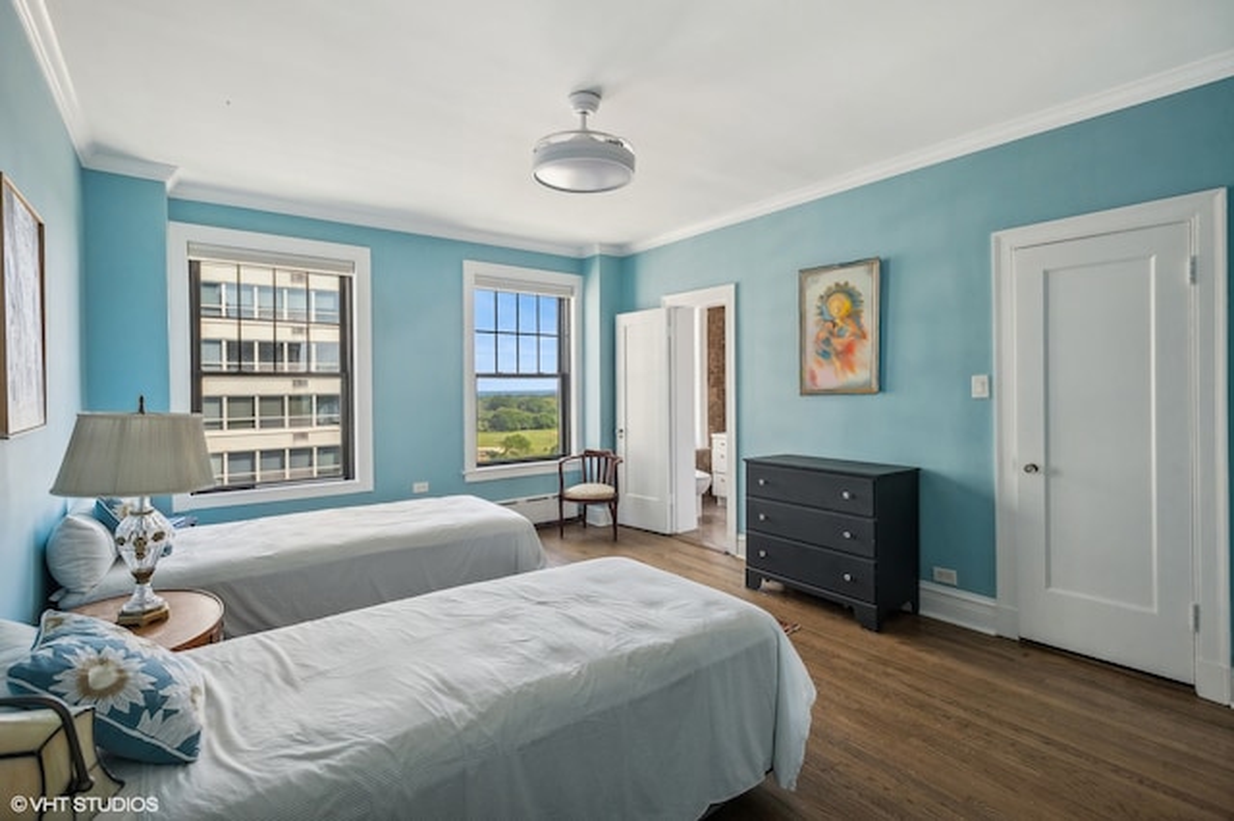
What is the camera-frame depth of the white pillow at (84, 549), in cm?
234.8
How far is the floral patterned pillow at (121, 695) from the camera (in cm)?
117.2
